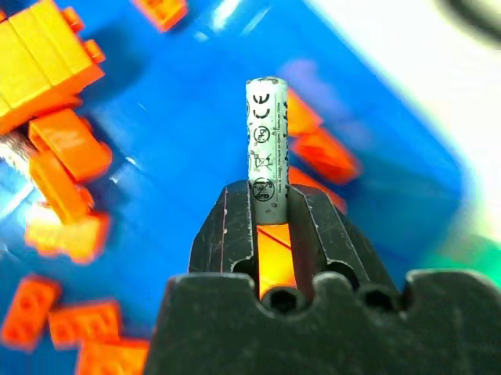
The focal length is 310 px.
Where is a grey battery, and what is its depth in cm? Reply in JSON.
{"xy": [266, 148], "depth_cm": 10.5}
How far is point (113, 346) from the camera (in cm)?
14.9
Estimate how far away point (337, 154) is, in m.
0.160
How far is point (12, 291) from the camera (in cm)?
15.0
